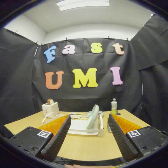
the white toaster at x=50, y=109 to the pale green plate at x=93, y=117 dist (cm): 47.5
farther object (the surface at x=57, y=138 | the small green-labelled bottle at x=113, y=106): small green-labelled bottle at x=113, y=106
closer: the surface at x=132, y=127 or the white toaster at x=50, y=109: surface at x=132, y=127
the white dish rack at x=83, y=126 depth beyond the pale green plate at x=93, y=117 (cm): 8.7
lens-to-surface at x=65, y=46 distance (cm): 108.3
